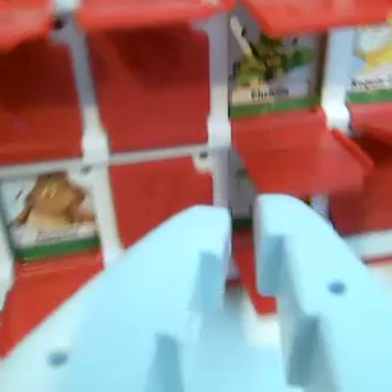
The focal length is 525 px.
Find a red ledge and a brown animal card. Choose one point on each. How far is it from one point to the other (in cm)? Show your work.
Red ledge: at (301, 154), depth ≈ 12.2 cm
Brown animal card: at (47, 210), depth ≈ 14.6 cm
Offset in the image plane ≈ 6.8 cm
Depth offset = 14.6 - 12.2 = 2.4 cm
Distance = √(offset in the image plane² + depth offset²) = √(6.8² + 2.4²) = 7.2 cm
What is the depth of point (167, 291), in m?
0.081
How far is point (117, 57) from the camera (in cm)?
11.9
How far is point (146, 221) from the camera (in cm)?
14.7
